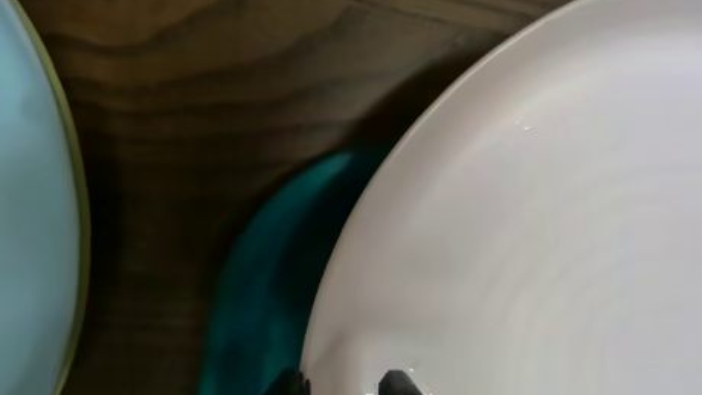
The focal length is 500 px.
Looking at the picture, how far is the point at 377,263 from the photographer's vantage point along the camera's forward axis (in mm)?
112

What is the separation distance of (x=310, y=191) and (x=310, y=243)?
0.014 metres

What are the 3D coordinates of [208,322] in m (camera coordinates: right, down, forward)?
(-0.038, 0.033, 0.129)

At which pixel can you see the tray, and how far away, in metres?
[258,295], 0.125 metres

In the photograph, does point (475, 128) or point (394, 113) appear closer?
point (475, 128)

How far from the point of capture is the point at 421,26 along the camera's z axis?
135mm

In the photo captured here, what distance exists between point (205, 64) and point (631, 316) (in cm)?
12.6

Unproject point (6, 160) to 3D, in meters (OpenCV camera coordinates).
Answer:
(-0.081, -0.009, 0.115)

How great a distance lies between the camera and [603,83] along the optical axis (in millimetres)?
116

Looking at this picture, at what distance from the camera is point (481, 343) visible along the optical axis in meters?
0.117

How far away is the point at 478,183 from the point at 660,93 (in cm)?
4.8

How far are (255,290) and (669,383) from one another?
0.109 m

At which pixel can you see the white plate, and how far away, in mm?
[586,250], 120 mm

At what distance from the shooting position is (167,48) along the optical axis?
0.128m

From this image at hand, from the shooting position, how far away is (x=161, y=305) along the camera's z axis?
12.8cm

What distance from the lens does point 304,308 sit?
0.399 ft

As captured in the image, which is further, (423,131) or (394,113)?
(394,113)

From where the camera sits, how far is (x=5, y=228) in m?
0.116
